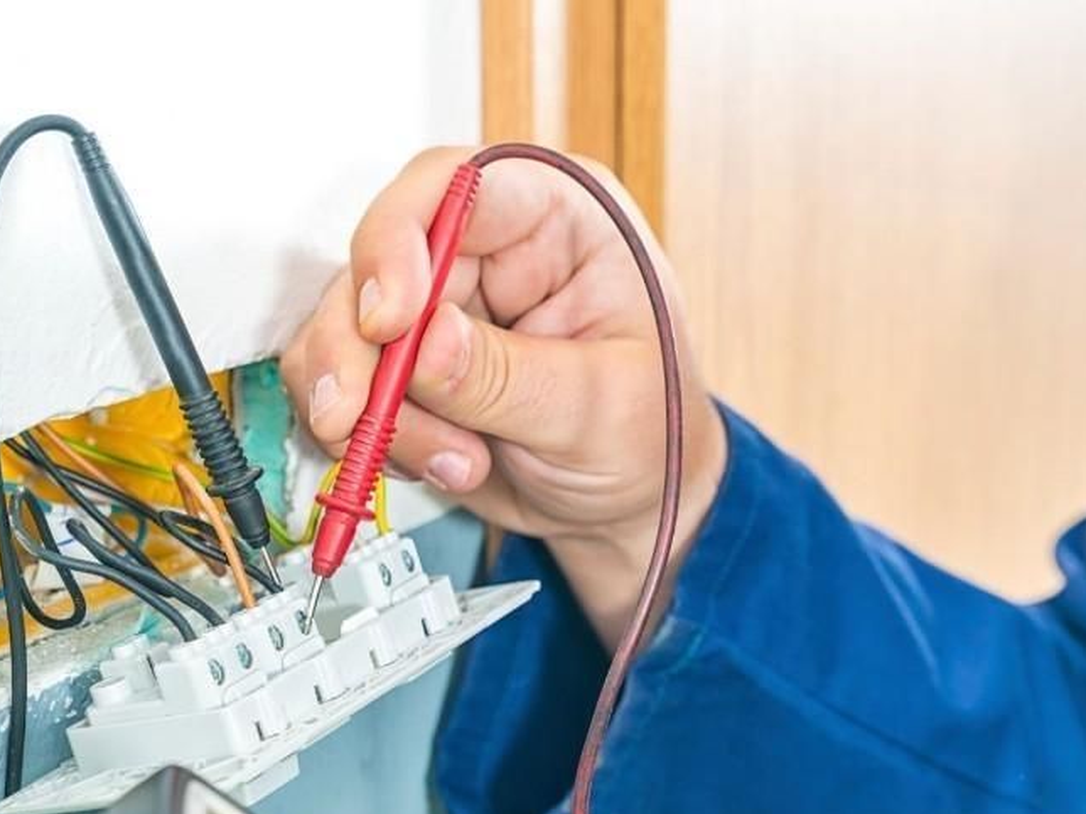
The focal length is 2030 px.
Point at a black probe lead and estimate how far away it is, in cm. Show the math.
Pixel: (179, 358)
Endpoints: (81, 132), (275, 589)
Apparent span = √((275 − 81)² + (589 − 132)²) = 496 px
Physical span ≈ 12.1 cm
Distance = focal length × physical span / apparent span = 2030 × 12.1 / 496 = 49.5 cm
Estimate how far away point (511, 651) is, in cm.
65.8
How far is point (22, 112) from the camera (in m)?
0.456
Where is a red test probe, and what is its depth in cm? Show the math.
Pixel: (387, 395)
Endpoints: (311, 609), (473, 164)
Apparent span = √((473 − 311)² + (609 − 164)²) = 474 px
Physical span ≈ 11.8 cm
Distance = focal length × physical span / apparent span = 2030 × 11.8 / 474 = 50.5 cm
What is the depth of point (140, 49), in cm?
48.7
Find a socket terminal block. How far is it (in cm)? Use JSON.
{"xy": [265, 678], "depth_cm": 48.2}
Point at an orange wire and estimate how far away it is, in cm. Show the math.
Pixel: (221, 530)
Endpoints: (181, 465), (255, 602)
Apparent span = √((255 − 181)² + (602 − 465)²) = 156 px
Physical span ≈ 4.0 cm
Distance = focal length × physical span / apparent span = 2030 × 4.0 / 156 = 52.1 cm
